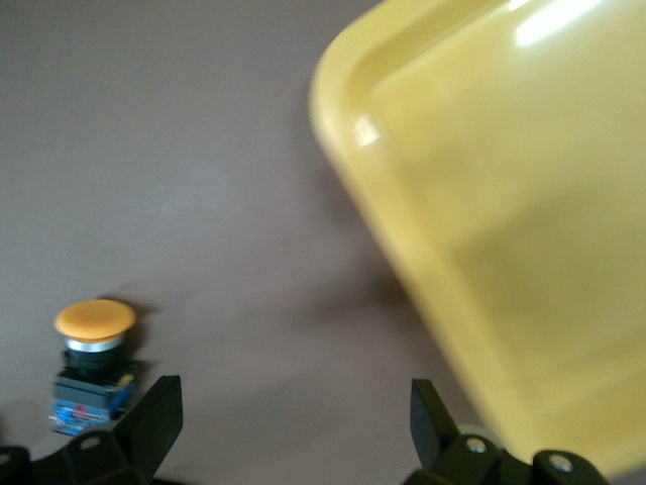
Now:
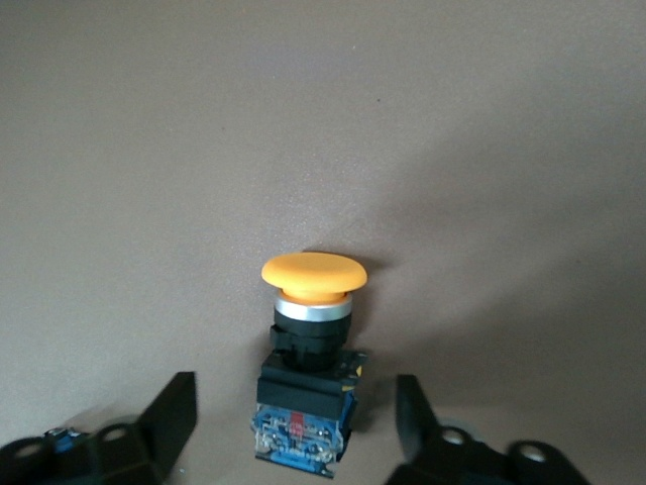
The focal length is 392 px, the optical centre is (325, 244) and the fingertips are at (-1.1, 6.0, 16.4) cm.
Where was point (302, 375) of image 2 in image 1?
[83, 382]
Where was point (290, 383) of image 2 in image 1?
[75, 387]
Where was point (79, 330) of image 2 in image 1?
out of view
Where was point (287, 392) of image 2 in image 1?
[73, 392]
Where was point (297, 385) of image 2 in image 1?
[79, 388]
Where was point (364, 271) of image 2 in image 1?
[134, 317]
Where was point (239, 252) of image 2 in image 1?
[52, 293]
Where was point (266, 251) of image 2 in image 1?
[72, 295]
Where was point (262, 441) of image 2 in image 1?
[56, 421]
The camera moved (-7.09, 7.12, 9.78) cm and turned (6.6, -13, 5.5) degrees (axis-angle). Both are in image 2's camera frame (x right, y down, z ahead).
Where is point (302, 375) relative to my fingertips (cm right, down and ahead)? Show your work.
Match in image 1: (83, 382)
Lens distortion: small
Without the rotation = (83, 382) rotated by (-6.6, 13, -5.5) degrees = (199, 436)
Parallax in x = 199 − 302 = -103 px
Pixels from centre = 199 − 325 = -126 px
Depth = (focal length × move right − pixels from centre × move ahead) / parallax = (392 × (-7.09) − (-126) × 9.78) / (-103) = (-2779.28 − (-1232.28)) / (-103) = -1547 / (-103) = 15.0 cm
Right of the camera = (x − centre x) × depth / focal length = (302 − 325) × 15.0 / 392 = -0.9 cm
Down from the camera = (y − centre y) × depth / focal length = (375 − 244) × 15.0 / 392 = 5.0 cm
Offset = (right, down, depth) − fingertips = (-0.9, 5.0, 15.0) − (-1.1, 6.0, 16.4) = (0.2, -1.0, -1.4) cm
If I closed now, would that point be between the fingertips? maybe
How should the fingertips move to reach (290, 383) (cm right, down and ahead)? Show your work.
Match in image 1: (75, 387)
Lens distortion: small
Without the rotation = (75, 387) rotated by (-6.6, 13, -5.5) degrees = (192, 441)
Parallax in x = 192 − 290 = -98 px
Pixels from centre = 192 − 325 = -133 px
Depth = (focal length × move right − pixels from centre × move ahead) / parallax = (392 × (-7.09) − (-133) × 9.78) / (-98) = (-2779.28 − (-1300.74)) / (-98) = -1478.54 / (-98) = 15.1 cm
Right of the camera = (x − centre x) × depth / focal length = (290 − 325) × 15.1 / 392 = -1.3 cm
Down from the camera = (y − centre y) × depth / focal length = (383 − 244) × 15.1 / 392 = 5.4 cm
Offset = (right, down, depth) − fingertips = (-1.3, 5.4, 15.1) − (-1.1, 6.0, 16.4) = (-0.2, -0.6, -1.3) cm
If I closed now, would that point be between the fingertips? yes
